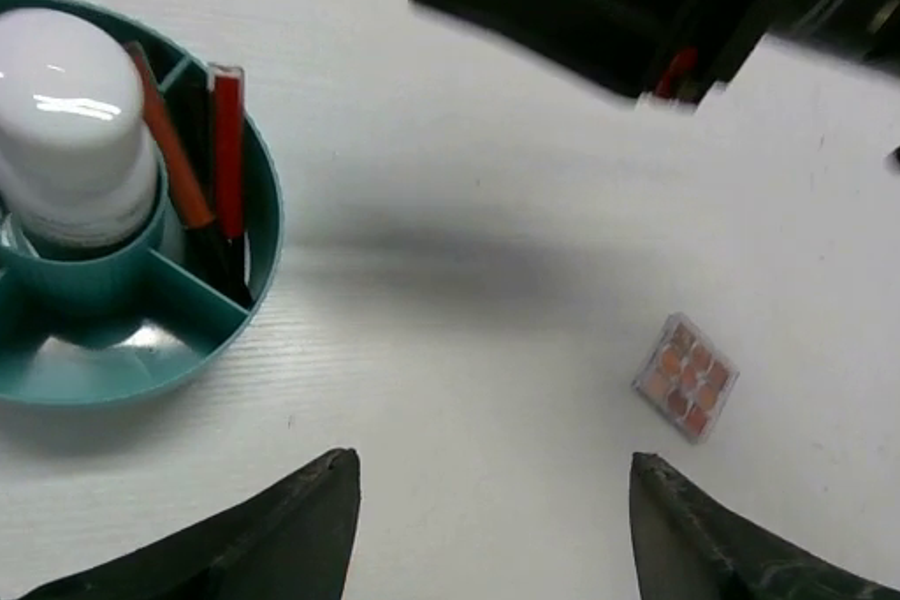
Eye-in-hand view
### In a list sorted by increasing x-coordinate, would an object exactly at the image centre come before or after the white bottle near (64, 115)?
After

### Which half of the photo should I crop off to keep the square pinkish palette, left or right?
Left

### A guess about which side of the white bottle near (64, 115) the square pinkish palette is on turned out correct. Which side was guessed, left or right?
Right

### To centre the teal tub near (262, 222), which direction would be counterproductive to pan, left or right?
Right

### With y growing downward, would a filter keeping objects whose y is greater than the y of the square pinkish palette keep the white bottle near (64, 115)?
No

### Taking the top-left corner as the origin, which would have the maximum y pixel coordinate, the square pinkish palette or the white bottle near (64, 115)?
The square pinkish palette

